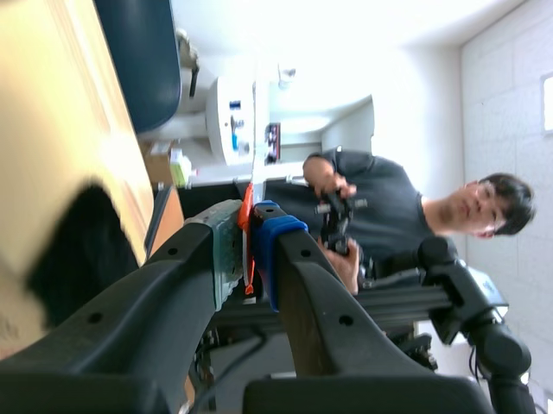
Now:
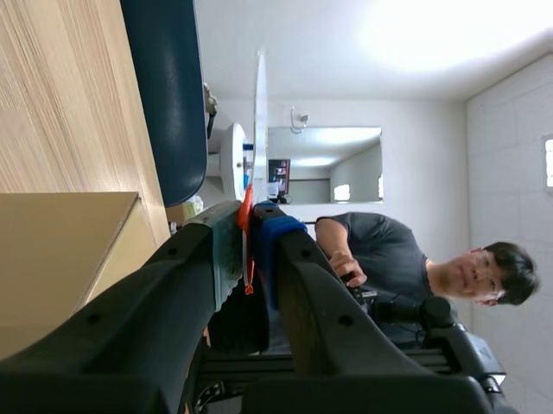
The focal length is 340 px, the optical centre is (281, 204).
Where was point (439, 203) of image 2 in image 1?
[434, 155]
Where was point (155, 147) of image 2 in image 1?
[115, 57]
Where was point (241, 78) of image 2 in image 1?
[223, 30]
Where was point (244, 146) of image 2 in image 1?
[231, 104]
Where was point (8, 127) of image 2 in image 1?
out of view
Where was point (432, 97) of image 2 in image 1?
[425, 43]
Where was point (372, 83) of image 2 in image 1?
[362, 29]
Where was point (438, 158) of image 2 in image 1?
[432, 108]
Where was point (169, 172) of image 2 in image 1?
[136, 90]
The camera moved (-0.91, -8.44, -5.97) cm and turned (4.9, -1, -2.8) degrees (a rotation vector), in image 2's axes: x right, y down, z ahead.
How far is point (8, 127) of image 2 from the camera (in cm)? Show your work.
In image 1: out of view, so can't triangulate
Estimated depth ≈ 23.2 cm
